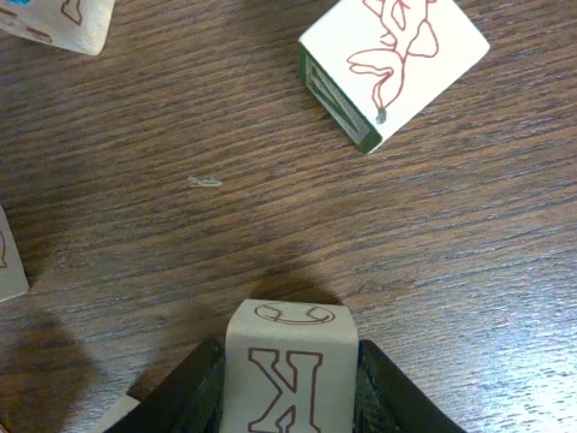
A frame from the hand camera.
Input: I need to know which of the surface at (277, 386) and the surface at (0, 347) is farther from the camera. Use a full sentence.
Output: In terms of distance to the camera, between the surface at (277, 386) and the surface at (0, 347) the larger belongs to the surface at (0, 347).
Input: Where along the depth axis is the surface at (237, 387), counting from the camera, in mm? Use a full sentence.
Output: The surface at (237, 387) lies at roughly 87 mm from the camera.
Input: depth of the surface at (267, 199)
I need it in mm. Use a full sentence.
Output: The depth of the surface at (267, 199) is 118 mm.
